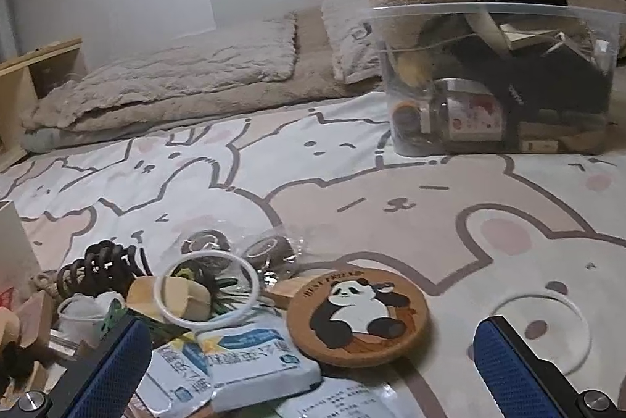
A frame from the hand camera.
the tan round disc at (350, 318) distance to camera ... 24 cm
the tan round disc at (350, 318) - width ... 9 cm
